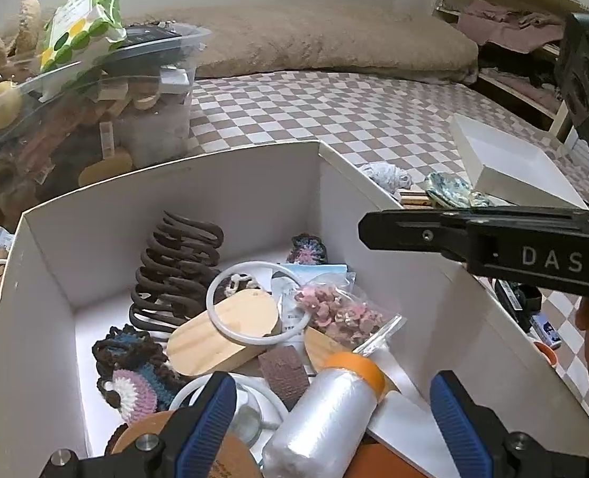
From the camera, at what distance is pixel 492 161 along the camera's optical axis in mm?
631

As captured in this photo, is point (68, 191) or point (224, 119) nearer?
point (68, 191)

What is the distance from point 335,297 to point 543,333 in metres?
0.25

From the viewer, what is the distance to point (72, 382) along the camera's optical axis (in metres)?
0.20

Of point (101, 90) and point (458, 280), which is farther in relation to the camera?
point (101, 90)

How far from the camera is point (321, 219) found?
317 mm

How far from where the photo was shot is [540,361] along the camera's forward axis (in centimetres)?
12.5

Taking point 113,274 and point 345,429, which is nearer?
point 345,429

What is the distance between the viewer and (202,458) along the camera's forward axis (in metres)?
0.08

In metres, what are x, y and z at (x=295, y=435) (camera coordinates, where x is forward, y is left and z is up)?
(0.142, 0.002, -0.098)

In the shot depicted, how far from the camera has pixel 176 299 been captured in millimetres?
241

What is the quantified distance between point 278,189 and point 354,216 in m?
0.07

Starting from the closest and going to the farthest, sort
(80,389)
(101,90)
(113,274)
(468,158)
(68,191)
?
(80,389), (113,274), (101,90), (68,191), (468,158)

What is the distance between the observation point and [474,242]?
0.315ft

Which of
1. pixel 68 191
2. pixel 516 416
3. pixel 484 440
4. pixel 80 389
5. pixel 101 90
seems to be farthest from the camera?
pixel 68 191

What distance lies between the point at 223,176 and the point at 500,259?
222 mm

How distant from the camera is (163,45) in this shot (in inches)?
13.54

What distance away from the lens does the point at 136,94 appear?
382 millimetres

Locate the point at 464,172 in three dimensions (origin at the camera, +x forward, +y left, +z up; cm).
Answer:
(55.8, -31.9, 13.9)

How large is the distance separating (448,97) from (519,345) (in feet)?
3.65

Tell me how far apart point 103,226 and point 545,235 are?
0.28m

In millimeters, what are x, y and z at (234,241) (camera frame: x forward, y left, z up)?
(304, 56, -1)

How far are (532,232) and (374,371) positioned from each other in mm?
135
